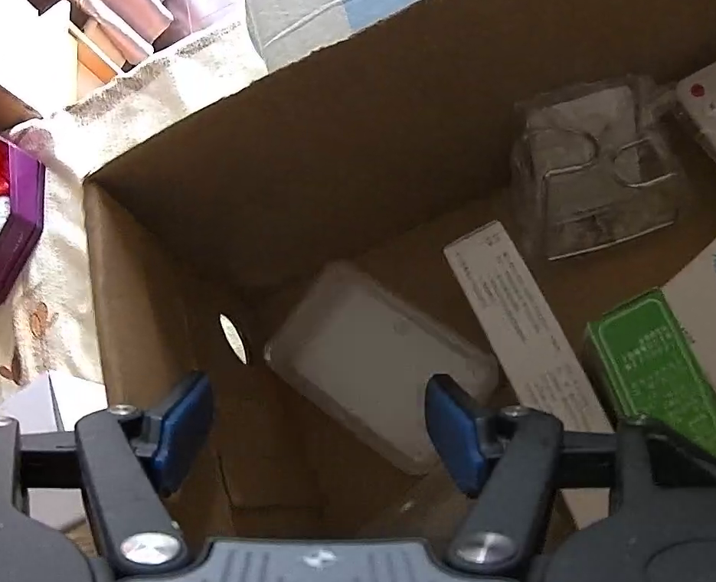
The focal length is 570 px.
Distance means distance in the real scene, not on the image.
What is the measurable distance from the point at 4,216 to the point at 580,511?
0.76 m

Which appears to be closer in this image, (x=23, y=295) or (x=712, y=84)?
(x=712, y=84)

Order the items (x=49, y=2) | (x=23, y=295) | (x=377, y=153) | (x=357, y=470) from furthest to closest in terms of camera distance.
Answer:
(x=49, y=2) > (x=23, y=295) > (x=357, y=470) > (x=377, y=153)

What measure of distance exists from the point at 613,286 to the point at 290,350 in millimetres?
142

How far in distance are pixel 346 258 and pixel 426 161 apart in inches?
2.61

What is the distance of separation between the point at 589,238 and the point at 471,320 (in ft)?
0.20

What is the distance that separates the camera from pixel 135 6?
4.328ft

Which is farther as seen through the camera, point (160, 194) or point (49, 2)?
point (49, 2)

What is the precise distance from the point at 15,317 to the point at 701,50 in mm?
799

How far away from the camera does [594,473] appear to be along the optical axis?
96 millimetres

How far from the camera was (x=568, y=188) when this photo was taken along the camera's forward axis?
212mm

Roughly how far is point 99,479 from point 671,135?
26.7 cm

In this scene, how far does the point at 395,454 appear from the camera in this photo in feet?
0.75

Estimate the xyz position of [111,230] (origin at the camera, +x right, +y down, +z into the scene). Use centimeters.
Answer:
(-7.5, -1.8, 16.2)

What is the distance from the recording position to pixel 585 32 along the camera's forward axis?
181 mm

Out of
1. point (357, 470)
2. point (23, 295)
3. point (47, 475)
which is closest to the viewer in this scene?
point (47, 475)

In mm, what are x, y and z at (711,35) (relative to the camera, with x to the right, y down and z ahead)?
(162, -110, 201)

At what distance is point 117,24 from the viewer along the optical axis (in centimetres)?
126.8

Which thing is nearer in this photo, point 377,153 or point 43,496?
point 377,153

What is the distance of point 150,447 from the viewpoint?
0.325 ft

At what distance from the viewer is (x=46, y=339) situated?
656 millimetres

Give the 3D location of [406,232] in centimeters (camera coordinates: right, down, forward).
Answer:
(2.2, -2.7, 26.2)

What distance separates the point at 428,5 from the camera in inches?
6.00
